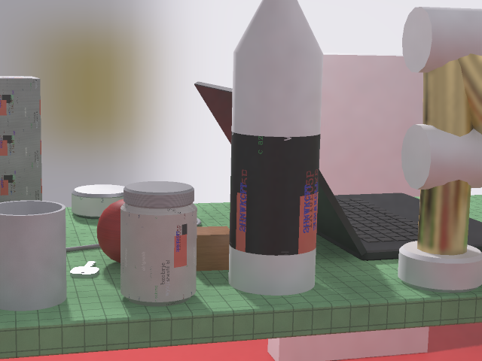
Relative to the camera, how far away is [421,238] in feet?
2.80

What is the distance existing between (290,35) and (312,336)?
238.9cm

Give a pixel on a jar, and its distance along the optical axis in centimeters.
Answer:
(158,243), 75.2 centimeters

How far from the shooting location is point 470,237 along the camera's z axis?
3.360ft

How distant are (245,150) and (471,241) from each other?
14.09 inches

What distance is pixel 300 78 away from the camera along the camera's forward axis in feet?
2.56

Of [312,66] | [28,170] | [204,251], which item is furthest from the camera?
[28,170]

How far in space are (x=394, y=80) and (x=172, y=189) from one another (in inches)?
91.18

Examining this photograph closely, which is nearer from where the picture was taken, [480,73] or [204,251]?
[480,73]

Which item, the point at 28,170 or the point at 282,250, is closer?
the point at 282,250

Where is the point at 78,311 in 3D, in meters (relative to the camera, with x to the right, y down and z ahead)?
(-0.146, 0.118, 0.748)

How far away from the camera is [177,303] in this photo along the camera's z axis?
0.77m

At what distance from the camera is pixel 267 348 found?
3.20 m

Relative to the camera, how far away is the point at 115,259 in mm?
894

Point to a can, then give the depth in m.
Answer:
(94, 199), 1.126 m

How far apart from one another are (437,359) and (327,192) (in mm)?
2402

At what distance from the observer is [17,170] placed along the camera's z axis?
1107mm

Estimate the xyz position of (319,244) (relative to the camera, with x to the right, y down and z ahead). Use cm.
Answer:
(9.7, 7.8, 102.3)

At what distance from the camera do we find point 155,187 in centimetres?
77.3
